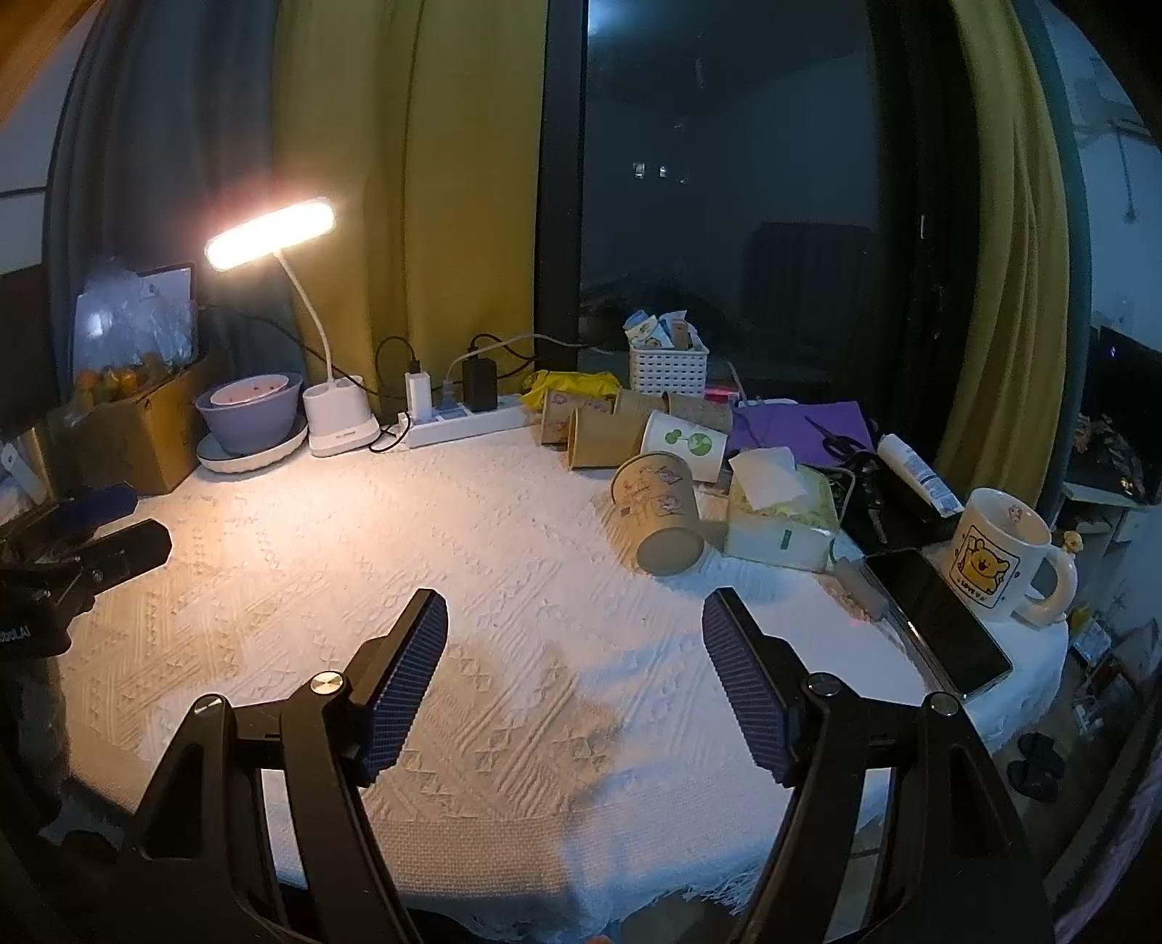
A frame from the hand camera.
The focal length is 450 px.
Identify the brown paper cup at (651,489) and give its position relative to the camera as x, y, z in centimetres, using the axes x right, y down, z forward. -> [5.9, 0.9, 34.2]
